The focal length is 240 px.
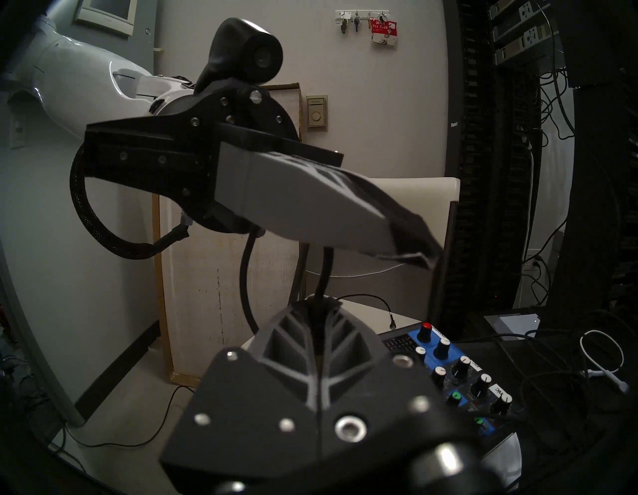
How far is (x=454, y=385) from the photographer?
0.626ft

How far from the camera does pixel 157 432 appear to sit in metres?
0.76

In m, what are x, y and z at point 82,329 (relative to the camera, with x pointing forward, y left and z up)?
(0.782, 0.922, -0.347)

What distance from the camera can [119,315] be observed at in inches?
38.90

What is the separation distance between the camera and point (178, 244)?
97.6cm

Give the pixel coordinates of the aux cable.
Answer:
(327, 269)

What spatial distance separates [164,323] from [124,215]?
20.60 inches

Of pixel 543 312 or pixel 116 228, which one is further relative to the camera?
pixel 116 228

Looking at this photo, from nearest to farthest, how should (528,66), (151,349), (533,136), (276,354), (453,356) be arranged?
(276,354), (453,356), (528,66), (533,136), (151,349)

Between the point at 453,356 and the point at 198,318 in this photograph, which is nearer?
the point at 453,356

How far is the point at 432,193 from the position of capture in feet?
2.22

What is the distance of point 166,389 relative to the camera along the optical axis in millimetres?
958

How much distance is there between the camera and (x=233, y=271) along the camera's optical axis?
966 millimetres

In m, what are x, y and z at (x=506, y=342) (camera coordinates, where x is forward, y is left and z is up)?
(0.297, -0.266, -0.140)

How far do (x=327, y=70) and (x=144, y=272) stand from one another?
50.33 inches

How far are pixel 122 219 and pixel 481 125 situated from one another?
153.3 centimetres

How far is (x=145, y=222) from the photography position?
1146 millimetres

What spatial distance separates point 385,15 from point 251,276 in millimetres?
1174
